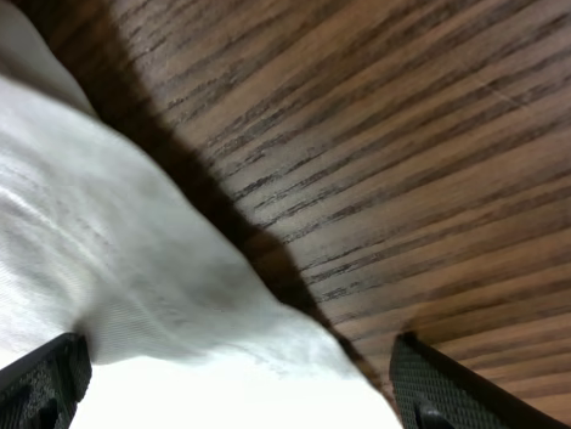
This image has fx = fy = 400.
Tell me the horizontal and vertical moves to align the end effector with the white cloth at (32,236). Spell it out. Left: four centimetres, then up: three centimetres.
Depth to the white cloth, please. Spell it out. Eight centimetres.
